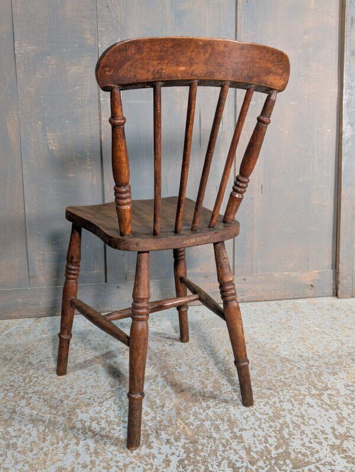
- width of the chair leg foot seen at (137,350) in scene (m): 0.04
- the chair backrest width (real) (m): 0.38
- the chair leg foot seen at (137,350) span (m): 0.45
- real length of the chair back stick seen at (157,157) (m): 0.33
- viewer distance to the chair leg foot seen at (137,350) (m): 1.62
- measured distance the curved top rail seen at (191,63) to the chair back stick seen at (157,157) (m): 0.21
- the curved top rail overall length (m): 0.40
